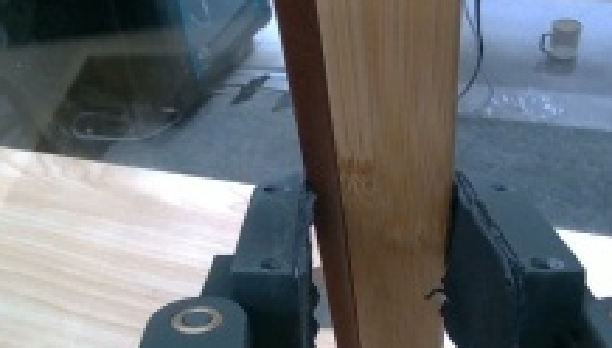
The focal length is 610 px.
The spot at pixel <568, 223> has a depth from the camera of 1.32 m.
The distance separating the spot at pixel <447, 23> and the spot at pixel <554, 102> is roughly 1.73 m.
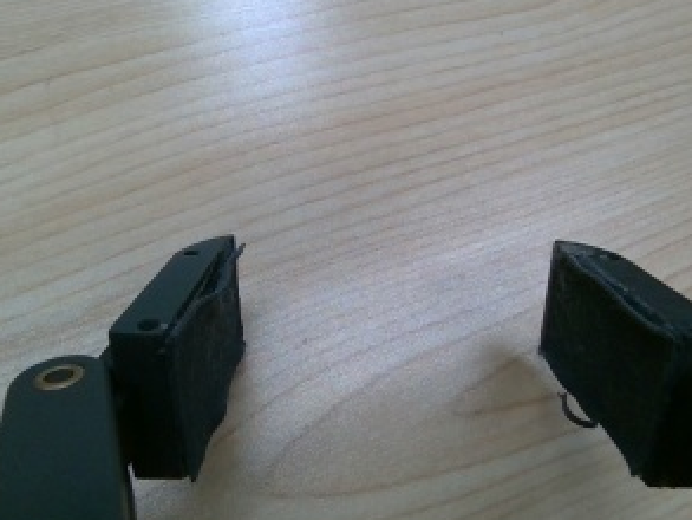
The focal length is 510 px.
The spot at pixel <452, 284> has a depth from the camera of 0.12 m.
The distance separating the spot at pixel <475, 126> and the spot at pixel <329, 436> is roughly 0.09 m.
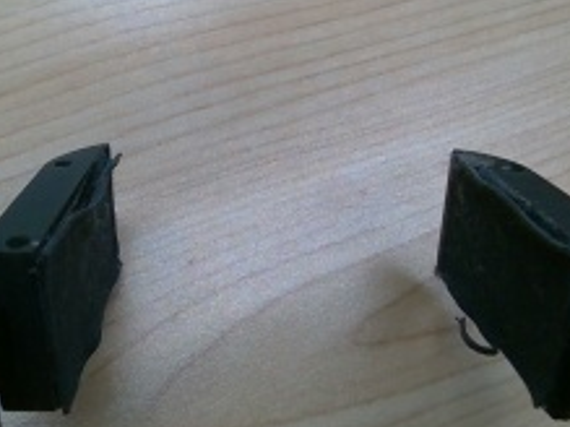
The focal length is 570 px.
The spot at pixel <253, 277> has a depth from the camera of 0.11 m.
The distance separating the spot at pixel <342, 102> and the spot at pixel <448, 212> is roughly 0.05 m.
